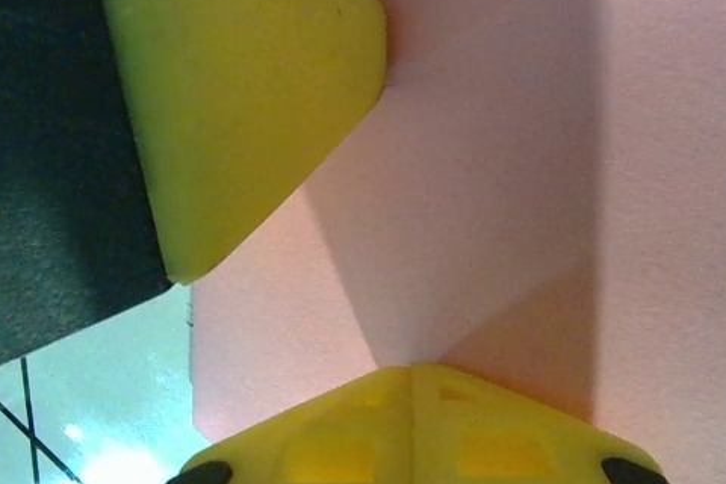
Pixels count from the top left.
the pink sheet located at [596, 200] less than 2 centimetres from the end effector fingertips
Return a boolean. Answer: False
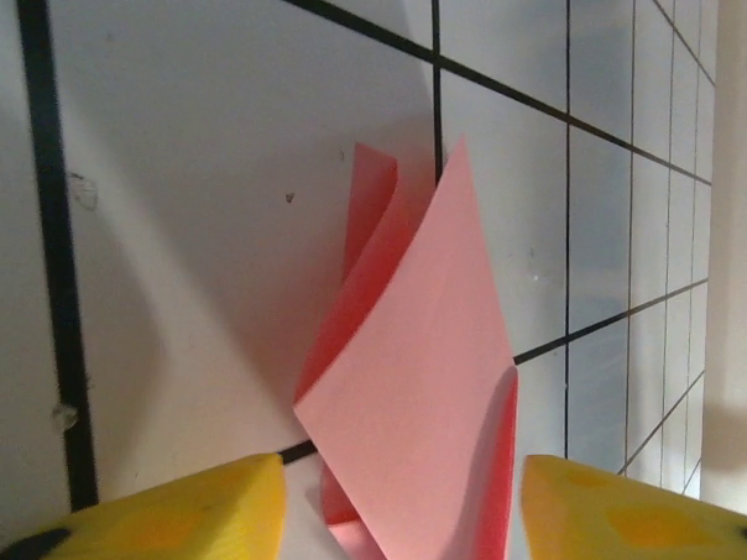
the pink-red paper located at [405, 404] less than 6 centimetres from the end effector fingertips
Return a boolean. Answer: True
